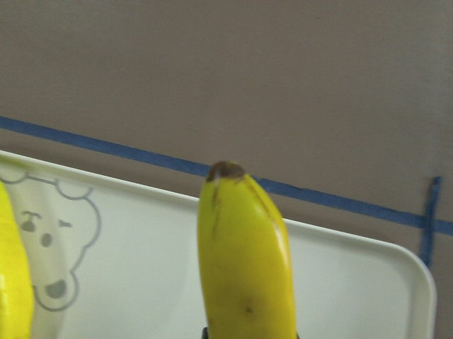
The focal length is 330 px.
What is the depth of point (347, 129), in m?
0.267
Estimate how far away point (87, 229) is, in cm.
26.2
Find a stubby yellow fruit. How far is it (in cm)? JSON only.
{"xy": [245, 275], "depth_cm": 11.2}
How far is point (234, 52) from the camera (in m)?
0.281
